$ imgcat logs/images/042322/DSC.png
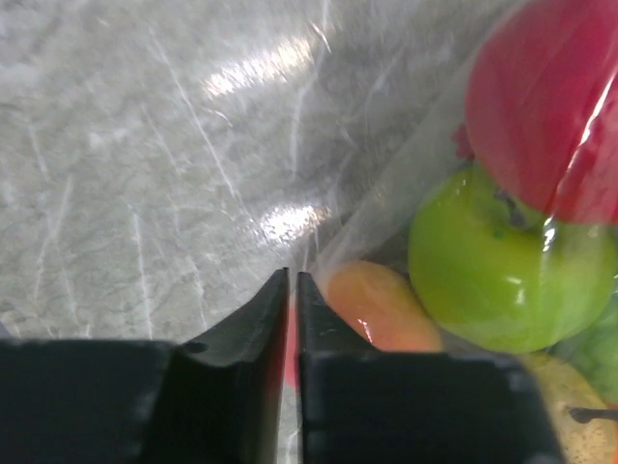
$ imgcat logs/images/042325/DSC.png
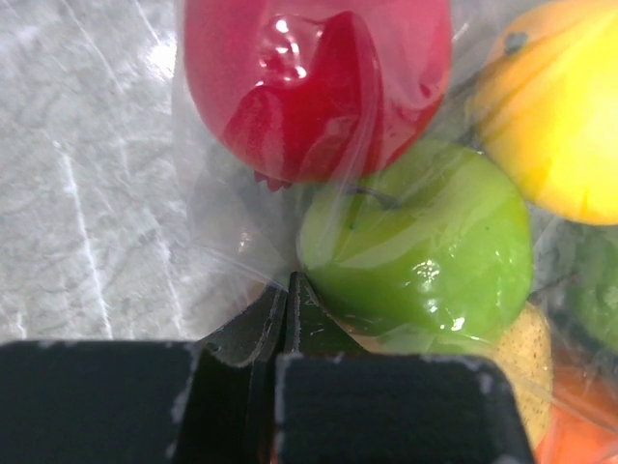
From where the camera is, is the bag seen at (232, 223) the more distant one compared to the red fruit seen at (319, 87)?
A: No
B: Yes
B
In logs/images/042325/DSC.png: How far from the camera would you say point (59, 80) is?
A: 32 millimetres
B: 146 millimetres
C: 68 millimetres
B
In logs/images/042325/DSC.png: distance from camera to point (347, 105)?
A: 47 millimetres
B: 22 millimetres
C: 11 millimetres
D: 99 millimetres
D
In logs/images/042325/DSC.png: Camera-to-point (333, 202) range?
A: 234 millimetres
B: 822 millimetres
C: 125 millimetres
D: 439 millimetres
C
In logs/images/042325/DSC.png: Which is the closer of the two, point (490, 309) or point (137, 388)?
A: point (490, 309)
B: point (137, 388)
B
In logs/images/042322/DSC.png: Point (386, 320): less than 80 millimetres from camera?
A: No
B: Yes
A
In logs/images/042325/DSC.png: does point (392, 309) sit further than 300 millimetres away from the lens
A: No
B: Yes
A
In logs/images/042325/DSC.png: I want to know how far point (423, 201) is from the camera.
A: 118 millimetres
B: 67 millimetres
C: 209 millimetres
A
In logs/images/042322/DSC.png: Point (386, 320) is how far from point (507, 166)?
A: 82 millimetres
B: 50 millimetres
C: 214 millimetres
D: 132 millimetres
A
